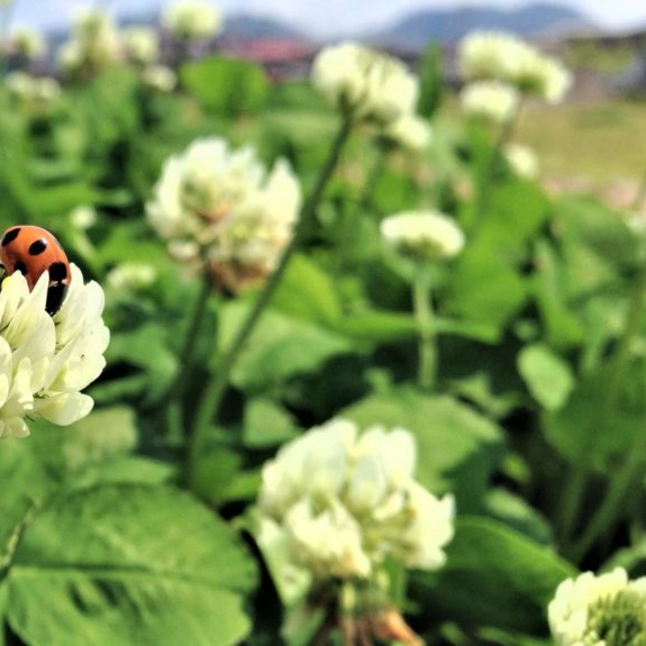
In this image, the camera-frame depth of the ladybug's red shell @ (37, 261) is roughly 11 cm.
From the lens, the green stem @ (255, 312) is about 21 cm away.
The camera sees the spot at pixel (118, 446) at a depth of 20 cm.
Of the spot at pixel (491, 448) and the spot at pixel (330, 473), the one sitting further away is the spot at pixel (491, 448).
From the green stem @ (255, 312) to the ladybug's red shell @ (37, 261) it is 10 cm.
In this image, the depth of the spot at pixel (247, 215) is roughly 22 cm.
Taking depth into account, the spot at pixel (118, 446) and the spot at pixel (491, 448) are 5 cm apart.
